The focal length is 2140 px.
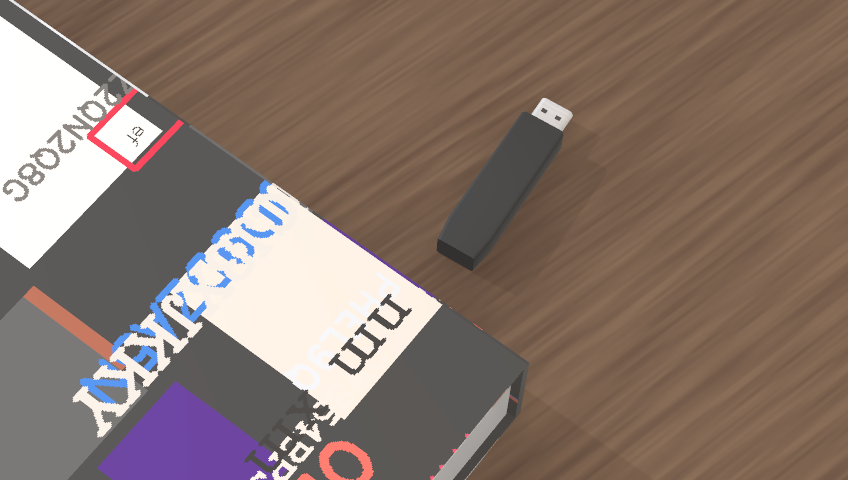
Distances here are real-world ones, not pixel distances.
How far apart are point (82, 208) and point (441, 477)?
0.310 ft

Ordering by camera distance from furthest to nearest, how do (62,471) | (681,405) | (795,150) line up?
(795,150) > (681,405) > (62,471)

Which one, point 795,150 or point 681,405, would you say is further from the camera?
point 795,150

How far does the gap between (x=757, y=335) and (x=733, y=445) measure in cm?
2.7

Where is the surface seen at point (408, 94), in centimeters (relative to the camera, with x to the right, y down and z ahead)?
(-0.4, -3.4, 49.9)

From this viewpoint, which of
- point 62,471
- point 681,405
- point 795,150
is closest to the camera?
point 62,471

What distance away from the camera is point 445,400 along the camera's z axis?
17.09 inches

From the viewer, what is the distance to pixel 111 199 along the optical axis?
453mm

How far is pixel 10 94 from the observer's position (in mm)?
464

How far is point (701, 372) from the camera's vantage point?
0.469 m

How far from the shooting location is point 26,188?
17.85 inches

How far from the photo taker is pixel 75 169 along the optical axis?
0.456m

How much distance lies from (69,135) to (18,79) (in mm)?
18

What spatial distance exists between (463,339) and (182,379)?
5.8 cm

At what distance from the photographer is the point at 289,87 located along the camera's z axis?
499 millimetres

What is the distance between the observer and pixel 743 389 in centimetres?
46.7

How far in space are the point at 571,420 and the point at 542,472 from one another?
1.4 cm

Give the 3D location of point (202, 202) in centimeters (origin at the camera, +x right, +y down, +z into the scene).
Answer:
(-4.7, -0.8, 45.3)

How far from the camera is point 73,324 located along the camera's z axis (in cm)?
43.9

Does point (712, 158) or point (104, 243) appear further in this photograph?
point (712, 158)

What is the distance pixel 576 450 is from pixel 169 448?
0.090 meters

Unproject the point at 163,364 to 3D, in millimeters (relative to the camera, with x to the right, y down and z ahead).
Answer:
(-53, 25, 436)
